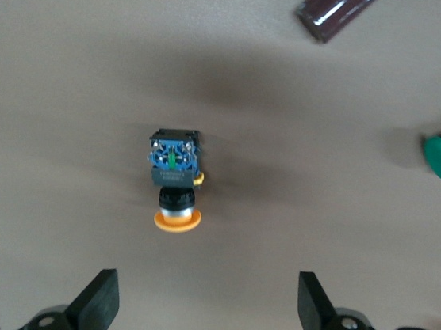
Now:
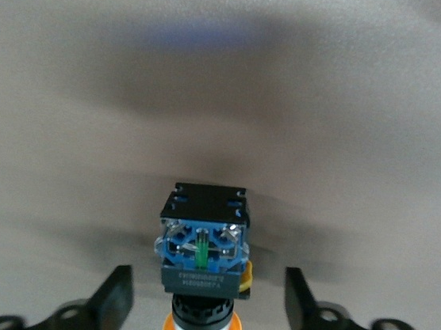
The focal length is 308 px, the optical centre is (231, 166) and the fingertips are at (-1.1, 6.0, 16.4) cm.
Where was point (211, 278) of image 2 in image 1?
[177, 174]
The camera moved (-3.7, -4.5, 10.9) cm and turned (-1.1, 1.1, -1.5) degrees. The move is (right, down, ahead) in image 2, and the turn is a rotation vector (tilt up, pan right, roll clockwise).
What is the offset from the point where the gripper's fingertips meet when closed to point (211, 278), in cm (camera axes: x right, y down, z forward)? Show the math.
Same point in image 1: (177, 174)
Lens distortion: small
Corrected for the turn = (177, 174) rotated by (1.1, -1.1, 1.5) degrees = (171, 167)
Disparity in y = 167 - 278 = -111 px
Pixels from centre = 167 - 166 = 1 px
Depth = (focal length * move down - pixels from centre * move ahead) / disparity = (308 * (-4.5) - 1 * 10.9) / (-111) = (-1386 - 10.9) / (-111) = -1396.9 / (-111) = 12.6 cm
Right of the camera = (x - centre x) * depth / focal length = (211 - 231) * 12.6 / 308 = -0.8 cm
Down from the camera = (y - centre y) * depth / focal length = (278 - 166) * 12.6 / 308 = 4.6 cm
Offset = (right, down, depth) - fingertips = (-0.8, 4.6, 12.6) - (-1.1, 6.0, 16.4) = (0.3, -1.4, -3.8) cm
Would closing now pinch that exact spot? maybe
